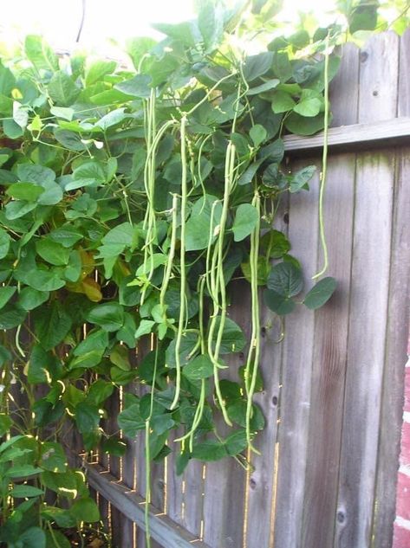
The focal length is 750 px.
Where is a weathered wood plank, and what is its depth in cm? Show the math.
Location: (297, 377)
Edges: (287, 546), (302, 164)
Apparent size = √((302 − 287)² + (546 − 164)²) = 382 px
True size ≈ 109.8 cm
Depth = focal length × true size ÷ apparent size = 750 × 109.8 ÷ 382 = 215.6 cm
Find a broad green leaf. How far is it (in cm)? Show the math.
Location: (203, 222)
Edges: (192, 250), (212, 196)
Apparent size = √((212 − 192)² + (250 − 196)²) = 58 px
True size ≈ 15.4 cm
Depth = focal length × true size ÷ apparent size = 750 × 15.4 ÷ 58 = 199.1 cm
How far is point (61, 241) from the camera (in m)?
2.273
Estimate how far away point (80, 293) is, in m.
2.562
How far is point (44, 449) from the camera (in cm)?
271.7
